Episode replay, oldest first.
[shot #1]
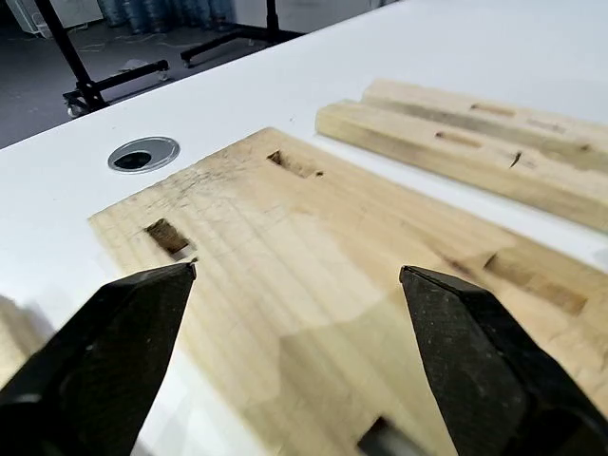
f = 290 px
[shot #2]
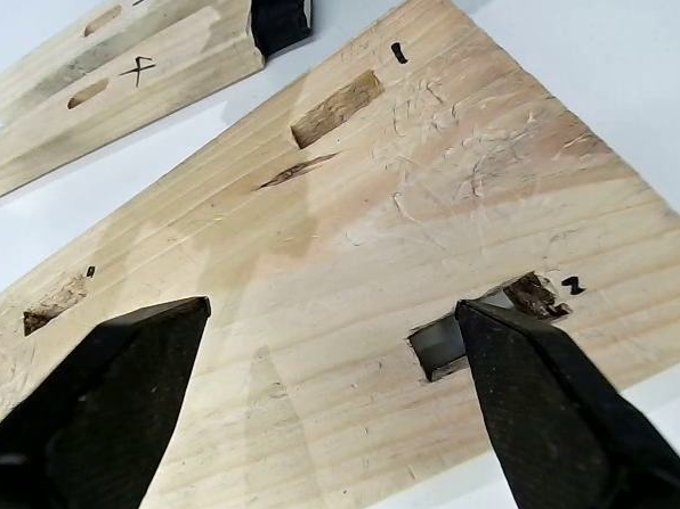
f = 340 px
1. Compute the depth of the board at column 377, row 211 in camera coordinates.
12.4 cm.
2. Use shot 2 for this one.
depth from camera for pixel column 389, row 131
13.4 cm.
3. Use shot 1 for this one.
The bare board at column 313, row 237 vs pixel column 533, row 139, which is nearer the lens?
The bare board at column 313, row 237.
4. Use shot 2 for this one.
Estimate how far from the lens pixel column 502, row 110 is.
12.3 cm.
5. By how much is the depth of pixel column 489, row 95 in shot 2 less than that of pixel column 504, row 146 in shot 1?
7.1 cm.
